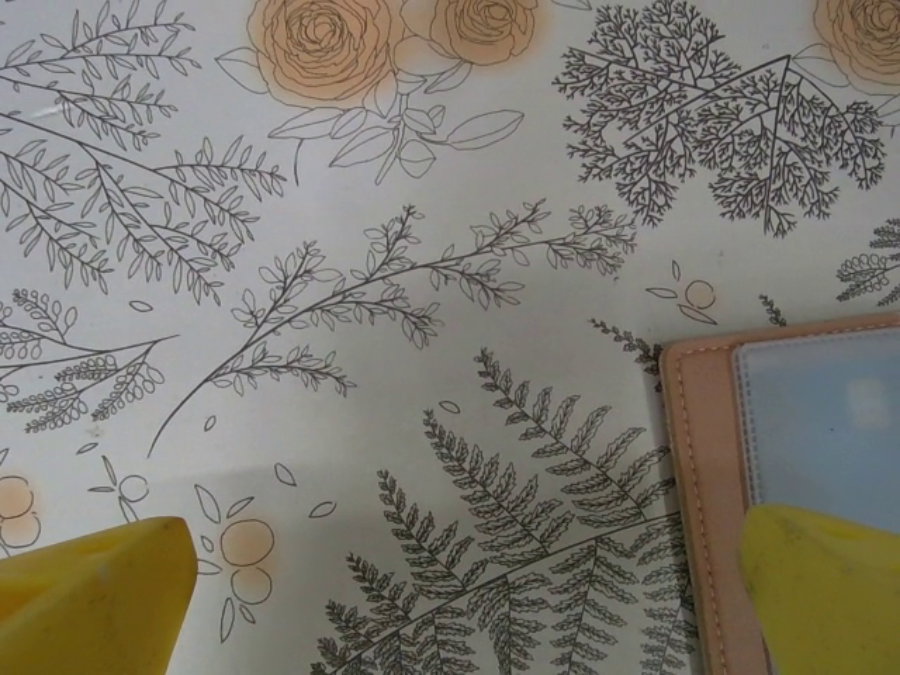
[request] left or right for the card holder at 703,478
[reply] Right
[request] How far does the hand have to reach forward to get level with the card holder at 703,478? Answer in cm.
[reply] 3.0 cm
